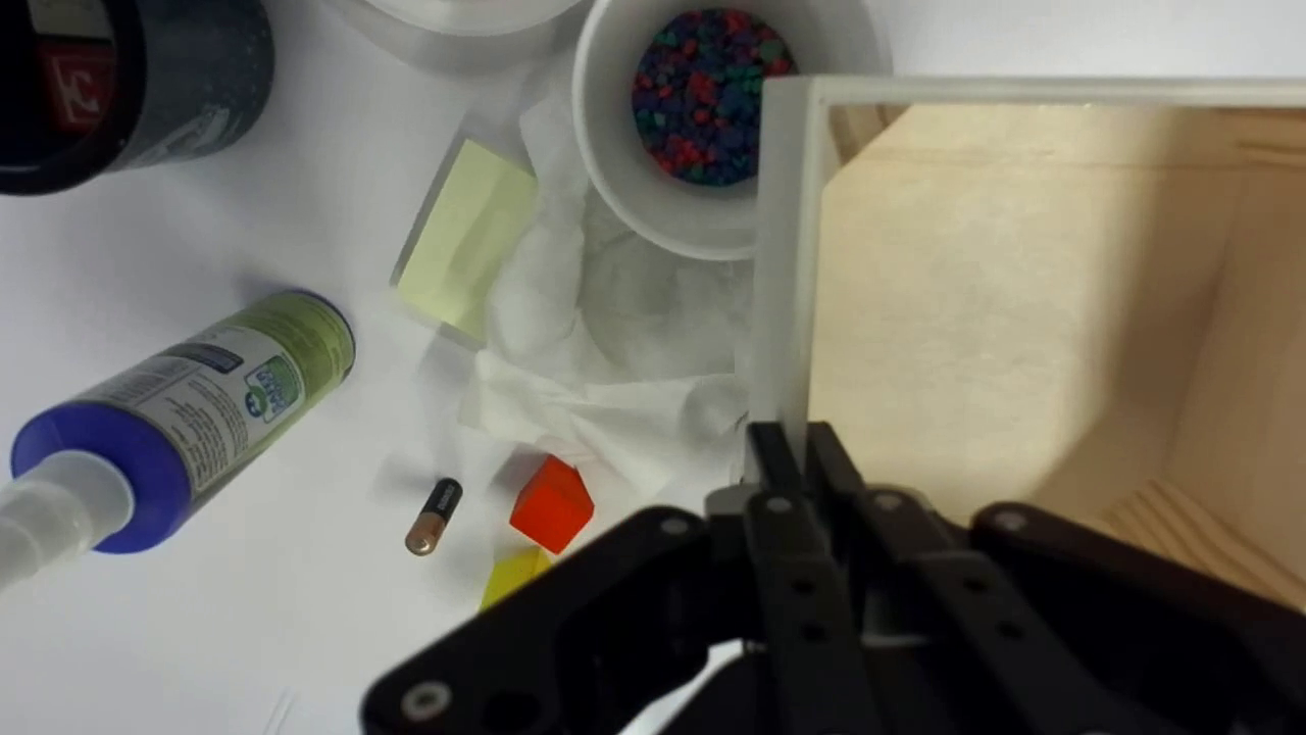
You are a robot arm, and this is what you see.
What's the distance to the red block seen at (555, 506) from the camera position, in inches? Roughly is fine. 13 in or so.
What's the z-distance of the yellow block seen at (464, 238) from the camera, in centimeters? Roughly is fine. Estimated at 32 cm.
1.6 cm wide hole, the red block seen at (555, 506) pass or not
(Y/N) N
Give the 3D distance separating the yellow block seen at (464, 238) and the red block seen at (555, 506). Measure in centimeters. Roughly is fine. 12 cm or so.
